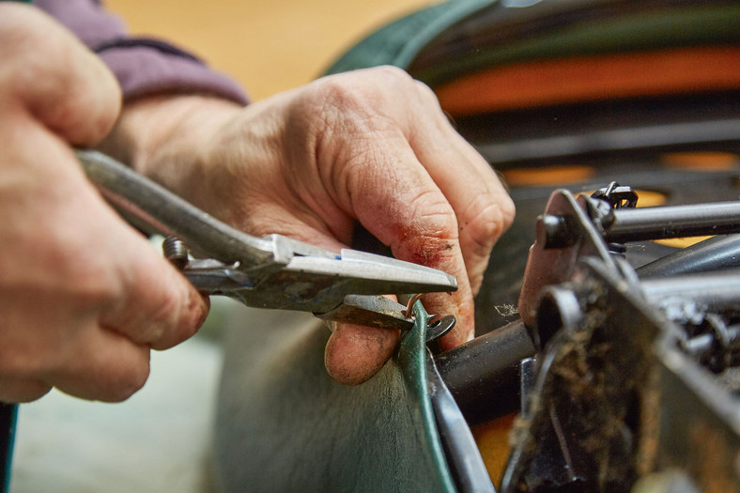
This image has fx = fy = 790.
Query: Does the metal tube at pixel column 486, row 372 measure wider than 1.2 centimetres across?
Options: No | Yes
Result: Yes
Query: Range to the metal tube at pixel column 486, row 372?
Options: 7.2 centimetres | 12.4 centimetres | 4.2 centimetres | 21.3 centimetres
Result: 21.3 centimetres
Query: What is the distance between the camera and the curved green panel at pixel column 322, row 414?
Options: 11.8 centimetres | 106.8 centimetres | 51.2 centimetres | 24.6 centimetres
Result: 24.6 centimetres
Query: Between the metal tube at pixel column 486, row 372 and the curved green panel at pixel column 322, row 414, what's the distance?
Options: 12.0 centimetres | 5.9 centimetres
Result: 5.9 centimetres
